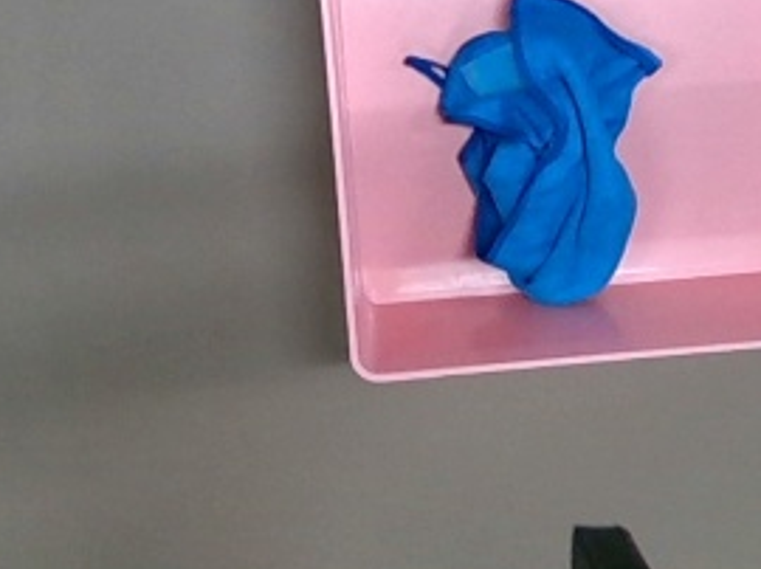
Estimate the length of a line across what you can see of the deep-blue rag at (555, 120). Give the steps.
Physical size ≈ 16.6 cm
Endpoints: (511, 0), (612, 275)
Size in pixels = √((612 − 511)² + (275 − 0)²) = 293 px
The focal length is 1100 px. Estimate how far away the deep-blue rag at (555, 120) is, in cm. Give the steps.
Distance = focal length × physical size ÷ size in pixels = 1100 × 16.6 ÷ 293 = 62.3 cm
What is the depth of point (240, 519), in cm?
67.9
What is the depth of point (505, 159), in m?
0.625
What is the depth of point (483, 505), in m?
0.675
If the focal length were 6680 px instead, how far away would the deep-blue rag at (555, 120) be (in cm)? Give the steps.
Distance = focal length × physical size ÷ size in pixels = 6680 × 16.6 ÷ 293 = 378.5 cm
